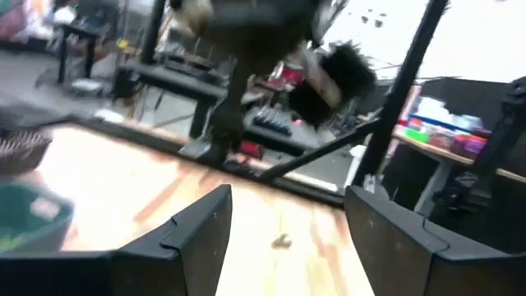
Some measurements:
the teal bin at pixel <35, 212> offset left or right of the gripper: 0.265 meters to the left
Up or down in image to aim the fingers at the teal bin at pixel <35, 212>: down
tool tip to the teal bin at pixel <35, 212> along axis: 0.153 meters
